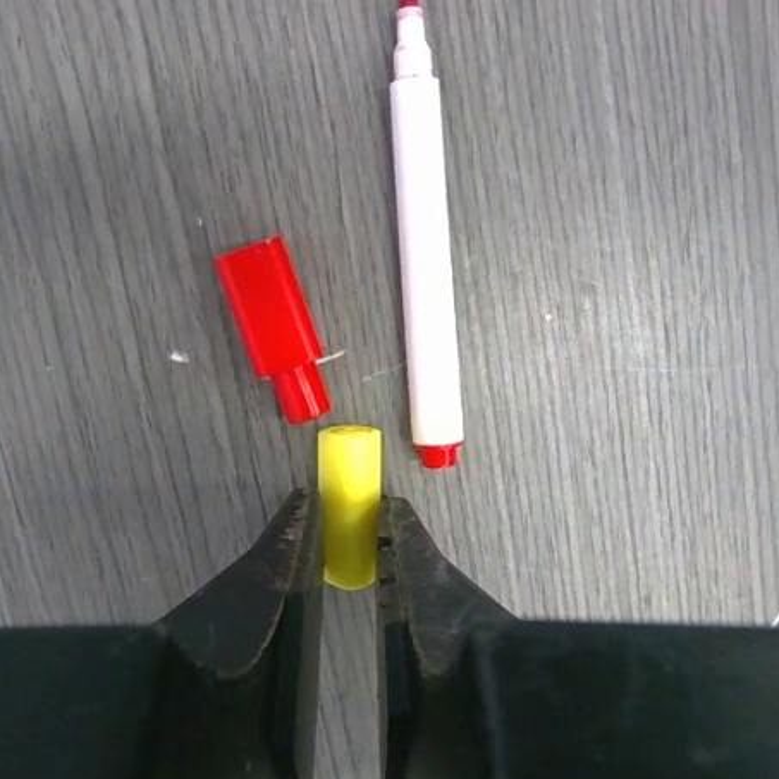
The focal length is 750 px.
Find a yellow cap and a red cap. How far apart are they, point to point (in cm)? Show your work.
Yellow cap: pixel (349, 446), depth ≈ 13.7 cm
Red cap: pixel (258, 279), depth ≈ 13.2 cm
Gap across the image ≈ 3.4 cm
Depth gap = 13.7 - 13.2 = 0.5 cm
Distance = √(gap across the image² + depth gap²) = √(3.4² + 0.5²) = 3.4 cm
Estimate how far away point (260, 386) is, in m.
0.15
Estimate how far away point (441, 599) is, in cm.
8.6
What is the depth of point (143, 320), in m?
0.14
